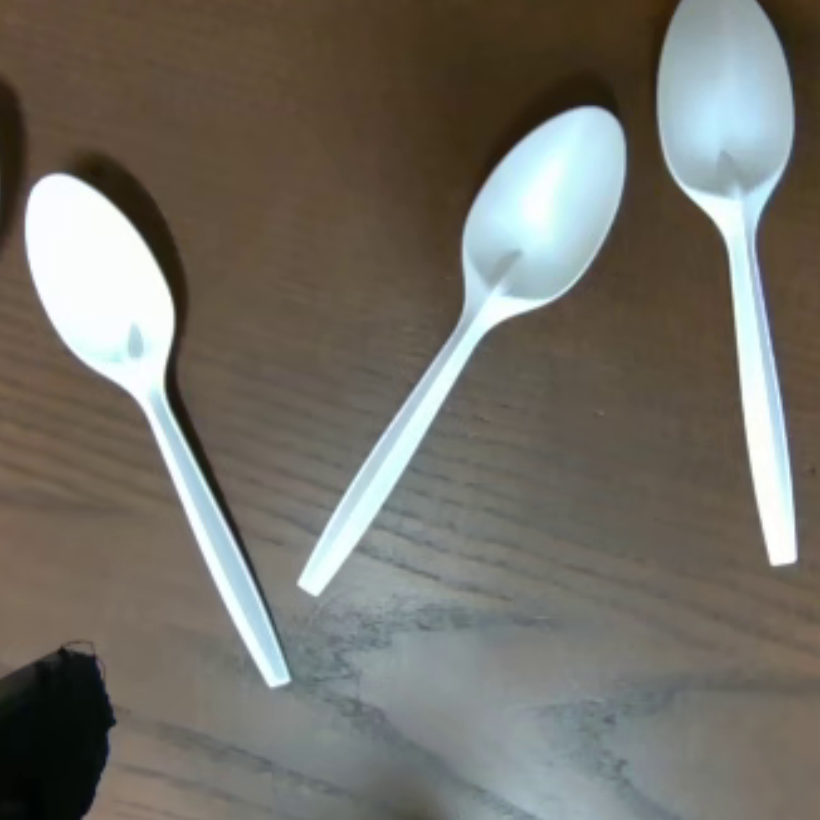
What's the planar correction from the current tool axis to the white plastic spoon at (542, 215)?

1.8 centimetres to the right, then 2.0 centimetres up

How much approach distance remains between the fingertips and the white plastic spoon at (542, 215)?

16.1 centimetres

